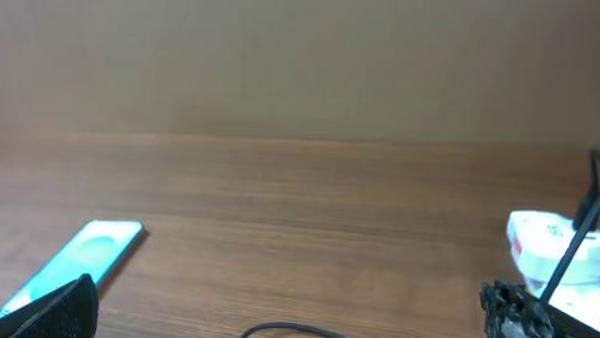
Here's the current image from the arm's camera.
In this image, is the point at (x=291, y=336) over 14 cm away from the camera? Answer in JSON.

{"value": true}

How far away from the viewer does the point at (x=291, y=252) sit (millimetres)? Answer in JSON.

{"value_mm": 403}

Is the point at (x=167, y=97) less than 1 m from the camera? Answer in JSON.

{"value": true}

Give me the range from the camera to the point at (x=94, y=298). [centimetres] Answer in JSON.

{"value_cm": 9.4}

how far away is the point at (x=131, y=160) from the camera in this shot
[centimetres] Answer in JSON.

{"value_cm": 60.7}

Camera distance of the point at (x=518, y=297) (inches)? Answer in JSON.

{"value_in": 3.3}

